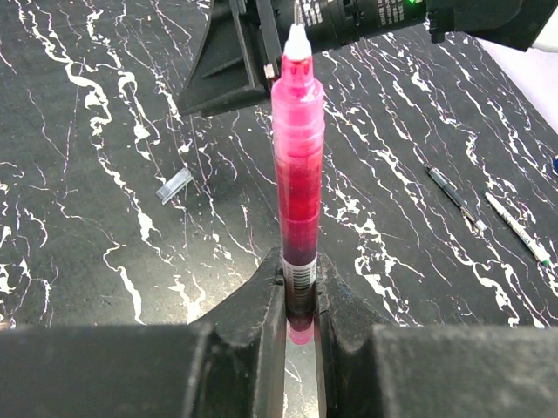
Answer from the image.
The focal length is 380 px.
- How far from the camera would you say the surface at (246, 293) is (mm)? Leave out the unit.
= 99
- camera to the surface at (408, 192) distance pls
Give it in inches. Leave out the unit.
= 19.4
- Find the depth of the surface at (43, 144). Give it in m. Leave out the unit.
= 0.381
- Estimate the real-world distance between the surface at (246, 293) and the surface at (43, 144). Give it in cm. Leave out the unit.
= 36.8
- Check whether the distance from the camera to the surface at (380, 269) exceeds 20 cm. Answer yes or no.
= yes
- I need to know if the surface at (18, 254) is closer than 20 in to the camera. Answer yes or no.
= yes
